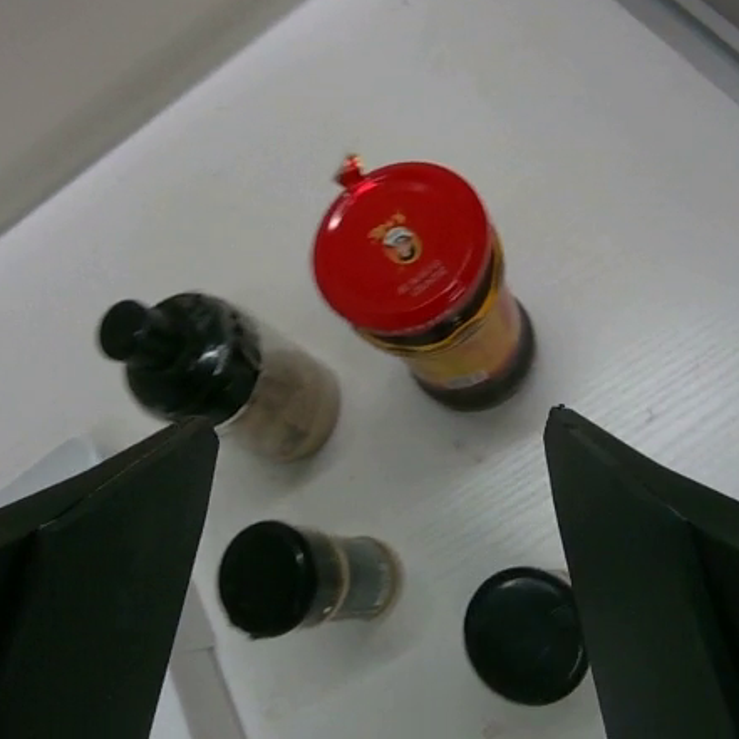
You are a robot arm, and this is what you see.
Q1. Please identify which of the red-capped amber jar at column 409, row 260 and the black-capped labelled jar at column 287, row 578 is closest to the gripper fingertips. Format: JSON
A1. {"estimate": "red-capped amber jar"}

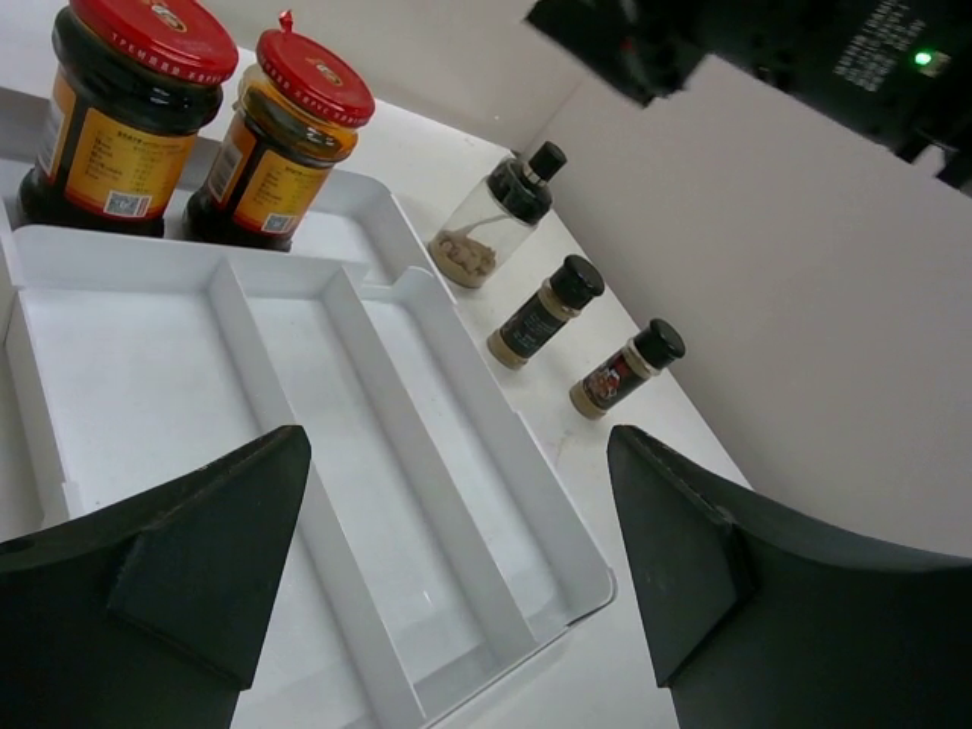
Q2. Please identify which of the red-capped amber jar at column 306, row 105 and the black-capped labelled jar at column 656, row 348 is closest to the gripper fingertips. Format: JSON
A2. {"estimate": "red-capped amber jar"}

